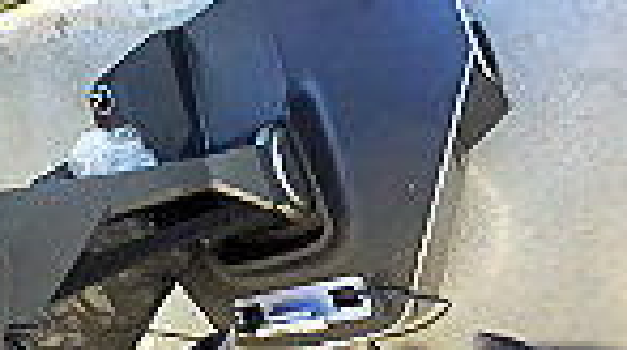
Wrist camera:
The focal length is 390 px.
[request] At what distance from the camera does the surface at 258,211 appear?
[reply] 44.5 cm.
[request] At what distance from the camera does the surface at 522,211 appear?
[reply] 71.0 cm.
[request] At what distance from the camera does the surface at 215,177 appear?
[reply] 38.5 cm.
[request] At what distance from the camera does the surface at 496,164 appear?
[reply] 71.0 cm.
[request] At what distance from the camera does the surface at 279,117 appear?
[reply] 54.5 cm.
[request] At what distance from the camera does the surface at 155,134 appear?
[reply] 63.1 cm.
